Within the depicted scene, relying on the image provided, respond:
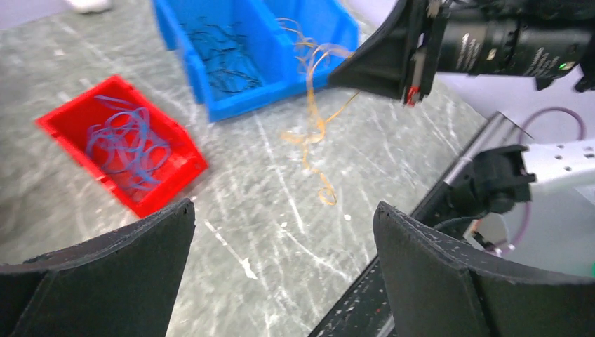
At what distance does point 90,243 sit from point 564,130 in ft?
2.679

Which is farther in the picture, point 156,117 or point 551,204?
point 551,204

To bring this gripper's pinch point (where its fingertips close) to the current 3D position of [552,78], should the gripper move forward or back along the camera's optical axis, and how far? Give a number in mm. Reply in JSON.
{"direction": "forward", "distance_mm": 114}

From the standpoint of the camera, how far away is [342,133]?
1.869ft

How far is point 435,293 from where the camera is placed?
8.3 centimetres

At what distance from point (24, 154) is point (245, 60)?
38.5 cm

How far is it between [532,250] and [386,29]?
0.518m

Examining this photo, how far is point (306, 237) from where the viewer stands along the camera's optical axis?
0.466 m

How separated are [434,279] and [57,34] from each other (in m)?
0.700

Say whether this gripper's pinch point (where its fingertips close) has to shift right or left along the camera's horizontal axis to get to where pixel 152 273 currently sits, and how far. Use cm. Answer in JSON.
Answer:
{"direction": "left", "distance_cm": 4.4}

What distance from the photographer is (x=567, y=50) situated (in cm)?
23.2

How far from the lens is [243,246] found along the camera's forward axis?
440 mm

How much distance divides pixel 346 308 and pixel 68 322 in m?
0.419

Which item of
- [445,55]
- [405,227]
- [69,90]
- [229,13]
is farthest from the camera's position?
[229,13]

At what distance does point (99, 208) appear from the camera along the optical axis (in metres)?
0.420

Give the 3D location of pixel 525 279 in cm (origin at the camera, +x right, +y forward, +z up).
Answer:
(4.2, 5.5, -2.0)

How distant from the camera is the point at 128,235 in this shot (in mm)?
95

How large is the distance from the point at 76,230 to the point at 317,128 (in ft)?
1.325

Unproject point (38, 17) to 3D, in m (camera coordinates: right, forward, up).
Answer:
(-0.463, 0.538, 0.273)

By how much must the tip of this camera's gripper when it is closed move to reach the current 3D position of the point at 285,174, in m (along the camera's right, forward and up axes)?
(-0.013, 0.357, 0.011)

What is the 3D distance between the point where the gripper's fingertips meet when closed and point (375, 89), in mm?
205

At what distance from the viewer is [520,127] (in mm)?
678

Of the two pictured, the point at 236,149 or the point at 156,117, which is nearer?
the point at 156,117

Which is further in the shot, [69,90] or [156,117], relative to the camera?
[69,90]

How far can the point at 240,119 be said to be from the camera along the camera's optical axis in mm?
535

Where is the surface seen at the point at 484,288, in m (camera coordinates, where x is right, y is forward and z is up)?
(0.038, 0.061, -0.024)

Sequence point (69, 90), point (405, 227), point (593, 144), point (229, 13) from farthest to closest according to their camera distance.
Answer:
point (229, 13), point (69, 90), point (593, 144), point (405, 227)
